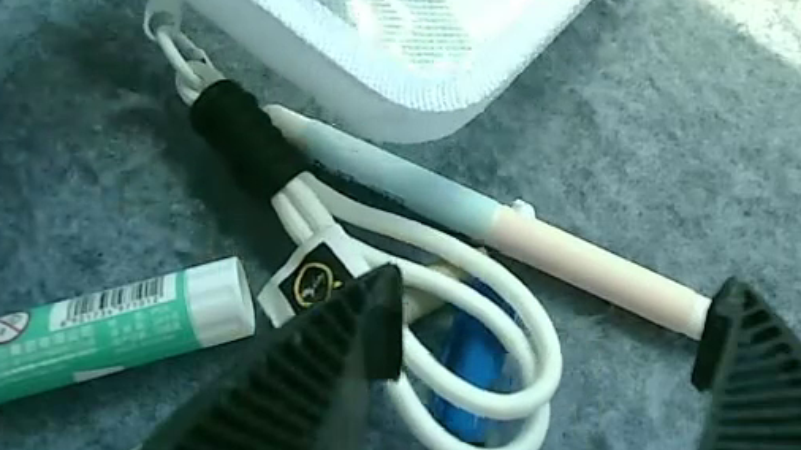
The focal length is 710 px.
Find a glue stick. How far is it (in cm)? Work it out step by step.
Position in the image: (16, 355)
Edges: (72, 299), (94, 377)
Size in pixels = sqrt((94 - 72)^2 + (377 - 299)^2) = 81 px
Real size ≈ 1.8 cm
Distance = focal length * real size / size in pixels = 710 * 1.8 / 81 = 15.8 cm
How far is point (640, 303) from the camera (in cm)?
18.8
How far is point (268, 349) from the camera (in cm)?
9.9
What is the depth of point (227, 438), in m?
0.09
